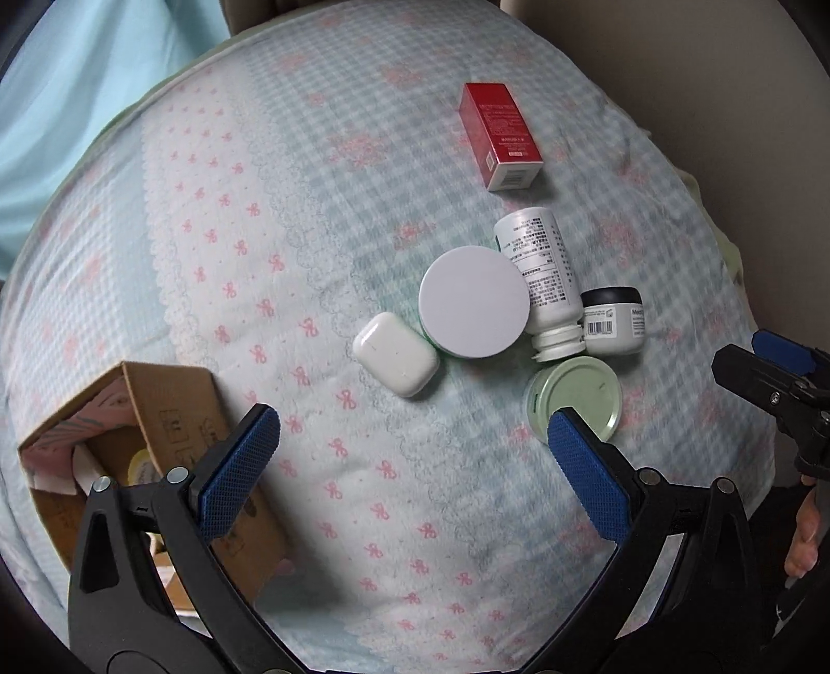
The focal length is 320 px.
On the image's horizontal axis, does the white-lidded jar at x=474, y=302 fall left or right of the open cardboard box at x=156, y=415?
Right
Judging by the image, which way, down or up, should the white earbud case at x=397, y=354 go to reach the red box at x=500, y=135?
Up
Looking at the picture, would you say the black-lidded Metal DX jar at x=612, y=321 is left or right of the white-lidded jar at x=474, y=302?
Right
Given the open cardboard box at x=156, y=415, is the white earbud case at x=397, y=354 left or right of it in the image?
Right
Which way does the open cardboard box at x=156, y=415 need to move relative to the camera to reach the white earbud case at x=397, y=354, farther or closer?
Farther
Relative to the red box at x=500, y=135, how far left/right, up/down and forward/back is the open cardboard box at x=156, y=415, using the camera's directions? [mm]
Left: 228 mm, down: 210 mm, back: 87 mm
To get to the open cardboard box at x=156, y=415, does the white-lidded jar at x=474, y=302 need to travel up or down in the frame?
Down
